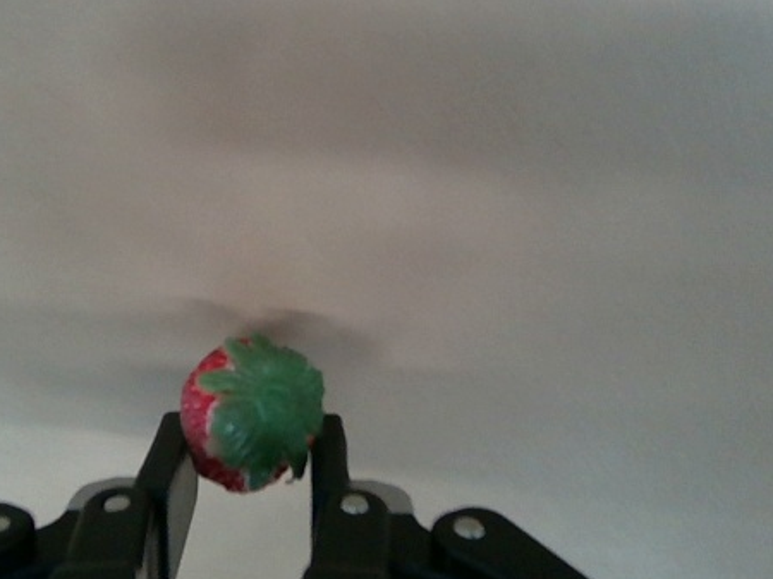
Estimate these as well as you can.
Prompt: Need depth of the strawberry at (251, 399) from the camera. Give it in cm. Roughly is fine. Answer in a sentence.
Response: Measured from the camera, the strawberry at (251, 399) is 14 centimeters away.

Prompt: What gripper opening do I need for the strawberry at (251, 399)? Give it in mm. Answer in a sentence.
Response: The estimated width of the strawberry at (251, 399) is 30 millimeters.

